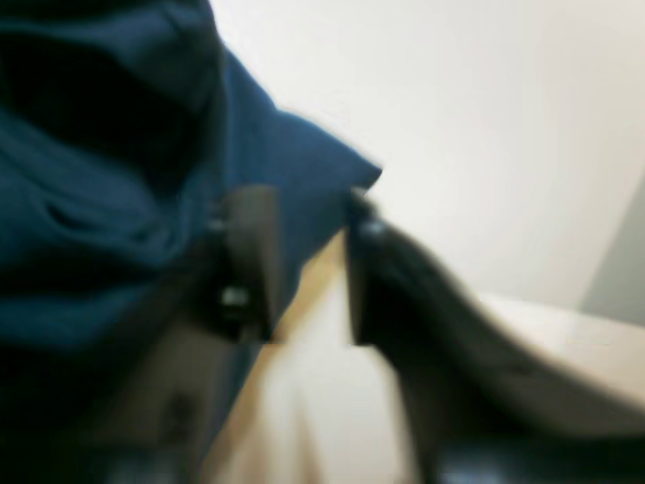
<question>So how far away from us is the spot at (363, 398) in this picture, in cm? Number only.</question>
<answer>23.3</answer>
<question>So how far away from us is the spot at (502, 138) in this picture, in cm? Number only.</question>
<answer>29.3</answer>
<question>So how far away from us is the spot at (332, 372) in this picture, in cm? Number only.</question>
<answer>22.6</answer>
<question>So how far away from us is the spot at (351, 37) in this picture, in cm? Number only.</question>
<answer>24.5</answer>
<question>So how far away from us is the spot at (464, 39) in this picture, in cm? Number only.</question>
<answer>28.5</answer>
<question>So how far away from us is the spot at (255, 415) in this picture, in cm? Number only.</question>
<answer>20.6</answer>
